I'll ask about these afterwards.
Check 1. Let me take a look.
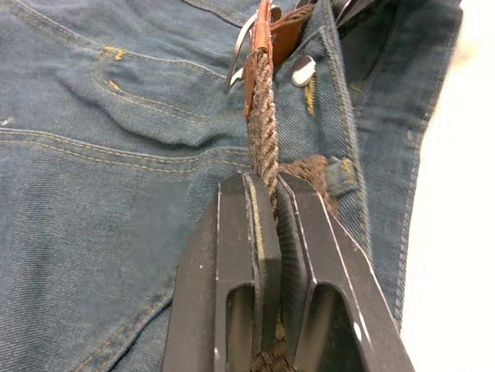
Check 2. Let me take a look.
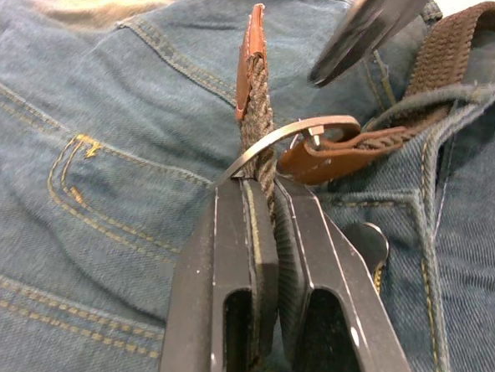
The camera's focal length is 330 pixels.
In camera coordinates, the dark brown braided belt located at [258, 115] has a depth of 4 inches.
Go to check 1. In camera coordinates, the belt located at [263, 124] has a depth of 4 inches.
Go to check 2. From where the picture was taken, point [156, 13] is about 7 inches away.
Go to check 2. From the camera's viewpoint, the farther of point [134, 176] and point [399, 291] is point [134, 176].
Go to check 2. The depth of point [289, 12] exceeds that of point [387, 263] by 5 inches.
